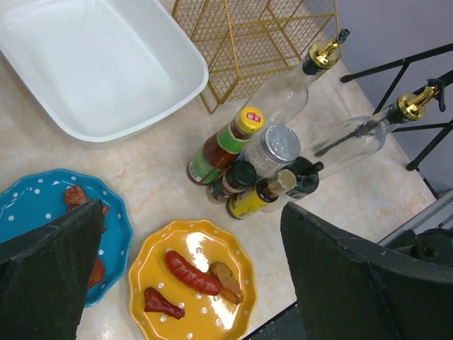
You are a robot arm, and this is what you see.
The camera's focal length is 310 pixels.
Q: To be placed on the blue plate at x=28, y=205, does the gold pourer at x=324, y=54 have to go down or up in the frame?
A: down
Q: If the gripper's fingertips can go 70 cm, is the yellow dotted plate at x=216, y=320 too far away to reach in a straight line? Return a boolean.
A: False
Q: For a robot that picked up the blue plate at x=28, y=205, which way would it carry it to reach the gold pourer, left or right in the frame?
A: right
Q: Relative to the sausage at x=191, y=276, is the gold pourer on the left or the right in the image?
A: right
